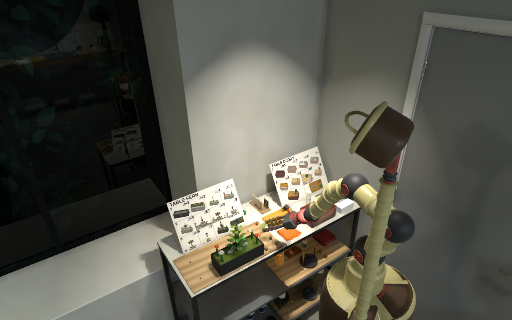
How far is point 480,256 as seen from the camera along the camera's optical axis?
1.693 m

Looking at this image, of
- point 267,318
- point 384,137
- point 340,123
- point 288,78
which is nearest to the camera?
point 384,137

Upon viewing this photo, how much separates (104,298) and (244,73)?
4.926ft

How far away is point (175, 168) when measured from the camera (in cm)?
225.6

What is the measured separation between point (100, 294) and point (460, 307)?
200.8 centimetres

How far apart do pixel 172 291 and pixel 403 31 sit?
200.1 cm

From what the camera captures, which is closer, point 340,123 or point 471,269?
point 471,269

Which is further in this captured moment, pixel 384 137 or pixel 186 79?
pixel 186 79

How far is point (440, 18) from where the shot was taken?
1.498m

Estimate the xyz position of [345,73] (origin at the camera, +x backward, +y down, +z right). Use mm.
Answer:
(-2051, -518, 536)

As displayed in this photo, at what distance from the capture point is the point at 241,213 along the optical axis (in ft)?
6.839

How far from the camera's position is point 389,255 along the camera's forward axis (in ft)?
7.233

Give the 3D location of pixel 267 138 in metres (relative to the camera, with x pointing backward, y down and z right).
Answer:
(-2.175, -0.136, 0.073)

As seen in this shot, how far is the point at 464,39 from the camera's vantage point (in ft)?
4.786

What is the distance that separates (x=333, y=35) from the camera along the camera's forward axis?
2040 mm

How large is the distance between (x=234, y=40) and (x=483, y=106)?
1.189 metres

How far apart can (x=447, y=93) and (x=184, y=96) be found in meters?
1.258

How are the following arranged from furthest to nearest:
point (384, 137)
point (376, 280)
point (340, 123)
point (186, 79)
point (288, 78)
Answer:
point (340, 123) > point (288, 78) > point (186, 79) > point (376, 280) > point (384, 137)

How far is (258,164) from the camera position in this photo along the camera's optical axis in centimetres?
222.5

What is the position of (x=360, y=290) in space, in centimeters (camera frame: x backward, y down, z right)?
(-120.9, 46.0, 36.9)

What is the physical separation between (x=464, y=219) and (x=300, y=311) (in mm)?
1266

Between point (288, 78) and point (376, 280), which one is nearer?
point (376, 280)

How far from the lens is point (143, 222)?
248.3 cm
